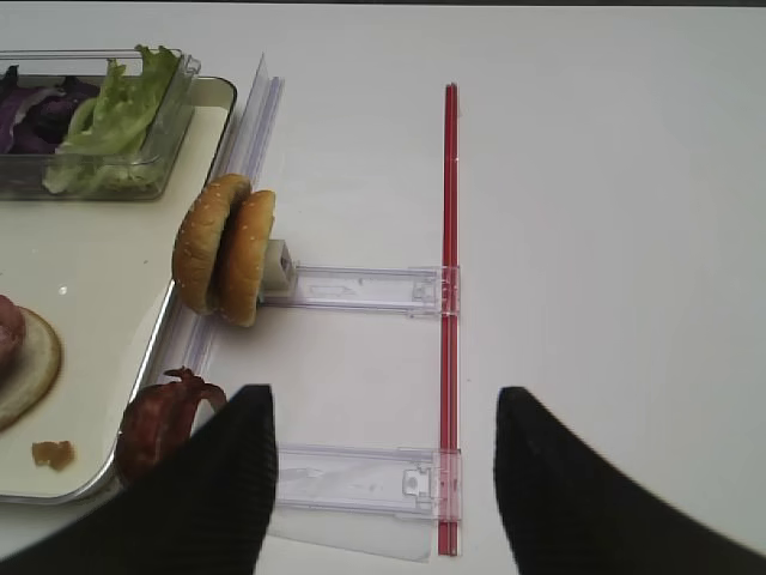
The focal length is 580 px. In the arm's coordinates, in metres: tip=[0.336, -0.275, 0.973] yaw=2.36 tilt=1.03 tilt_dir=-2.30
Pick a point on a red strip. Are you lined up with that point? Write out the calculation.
Red strip: pixel (449, 241)
Going straight down, the gripper lands: below the picture
Gap right in the picture ≈ 0.029 m
Gap up in the picture ≈ 0.230 m
Picture right, in the arm's axes = (cos(yaw), sin(yaw)) = (cos(2.36), sin(2.36)) = (-0.710, 0.704)
Picture up, in the arm's axes = (-sin(yaw), cos(yaw)) = (-0.704, -0.710)
Move = gap right × picture right + gap up × picture up = 0.029 × (-0.710, 0.704) + 0.230 × (-0.704, -0.710) = (-0.183, -0.143) m
Target = tip + move = (0.336, -0.275) + (-0.183, -0.143) = (0.153, -0.418) m
Length of the move = √((-0.183)² + (-0.143)²) = 0.232 m
Lined up (within 0.02 m)? 0.232 ≥ 0.02, so no
